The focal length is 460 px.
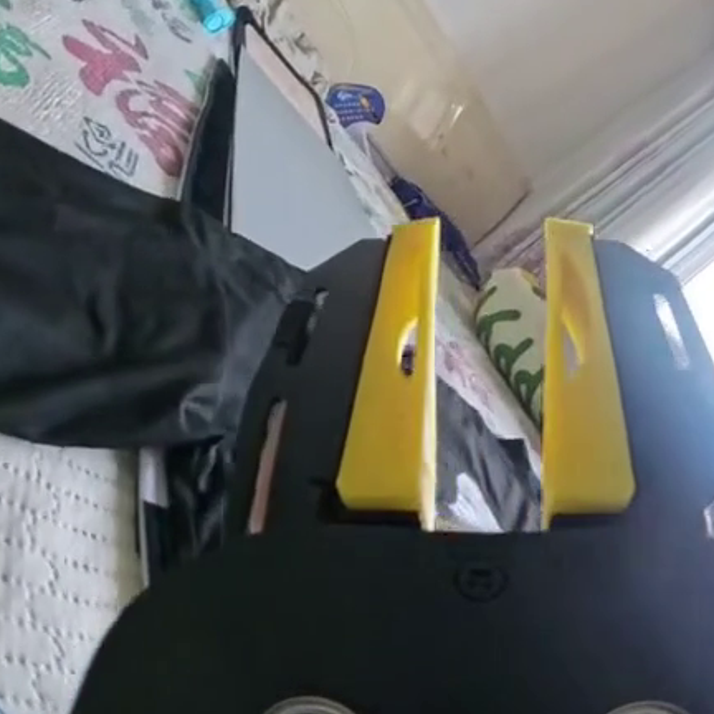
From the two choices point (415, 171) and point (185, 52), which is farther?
point (415, 171)

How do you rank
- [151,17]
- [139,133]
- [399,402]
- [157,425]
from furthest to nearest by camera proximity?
[151,17] → [139,133] → [157,425] → [399,402]

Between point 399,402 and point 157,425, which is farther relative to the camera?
point 157,425

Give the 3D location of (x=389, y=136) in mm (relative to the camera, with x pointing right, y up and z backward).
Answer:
(108, 922, -1816)

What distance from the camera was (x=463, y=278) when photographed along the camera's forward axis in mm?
1971

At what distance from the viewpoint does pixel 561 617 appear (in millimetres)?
48

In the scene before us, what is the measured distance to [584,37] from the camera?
1645 mm

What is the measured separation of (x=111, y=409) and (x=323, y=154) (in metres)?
0.918

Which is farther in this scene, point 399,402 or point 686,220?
point 686,220

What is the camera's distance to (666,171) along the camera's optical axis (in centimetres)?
164.4

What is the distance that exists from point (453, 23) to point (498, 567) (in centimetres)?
206.7

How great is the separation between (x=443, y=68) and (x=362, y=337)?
79.18 inches

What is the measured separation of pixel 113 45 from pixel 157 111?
90 mm

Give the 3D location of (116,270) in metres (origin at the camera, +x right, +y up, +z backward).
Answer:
(-0.131, 0.037, -0.238)

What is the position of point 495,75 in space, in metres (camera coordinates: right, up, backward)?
(0.582, 1.256, -1.745)

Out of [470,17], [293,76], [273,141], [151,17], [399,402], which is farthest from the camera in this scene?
[470,17]

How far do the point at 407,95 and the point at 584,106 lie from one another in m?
1.013

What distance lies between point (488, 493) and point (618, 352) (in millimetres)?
446

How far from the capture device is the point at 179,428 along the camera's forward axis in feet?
0.652

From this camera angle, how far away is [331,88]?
156.1cm

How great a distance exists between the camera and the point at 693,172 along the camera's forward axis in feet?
5.066

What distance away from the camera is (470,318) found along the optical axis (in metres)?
1.460

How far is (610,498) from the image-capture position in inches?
2.43
